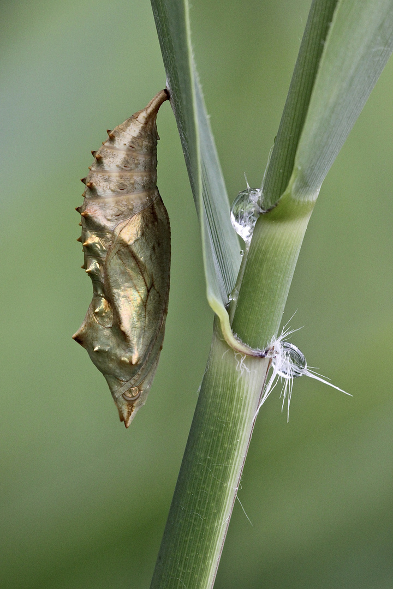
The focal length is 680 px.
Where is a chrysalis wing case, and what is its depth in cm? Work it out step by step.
Position in the image: (126, 259)
Edges: (126, 427), (129, 118)
Size in pixels = √((129 − 126)² + (427 − 118)²) = 309 px
Actual size ≈ 2.2 cm
Distance = focal length × actual size / size in pixels = 680 × 2.2 / 309 = 4.8 cm
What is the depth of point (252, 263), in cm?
3.9
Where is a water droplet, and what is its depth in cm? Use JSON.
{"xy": [245, 212], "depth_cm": 4.4}
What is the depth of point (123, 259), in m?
0.05
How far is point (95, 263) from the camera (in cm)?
4.8
